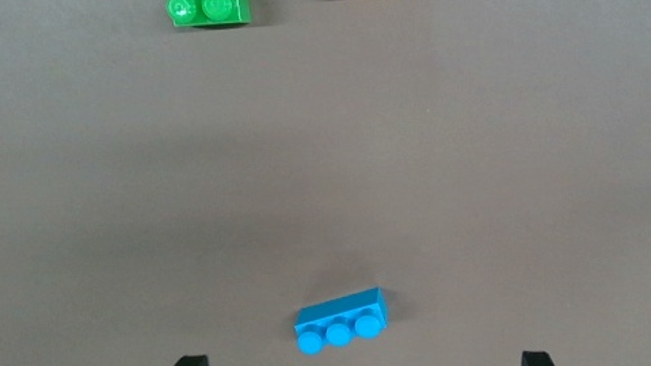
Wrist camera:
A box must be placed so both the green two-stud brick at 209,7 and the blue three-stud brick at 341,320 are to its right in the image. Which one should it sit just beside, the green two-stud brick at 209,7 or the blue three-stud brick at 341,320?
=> The green two-stud brick.
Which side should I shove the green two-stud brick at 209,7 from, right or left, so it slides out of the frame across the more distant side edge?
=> Left.
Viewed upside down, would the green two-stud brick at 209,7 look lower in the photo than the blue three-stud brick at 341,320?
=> Yes.
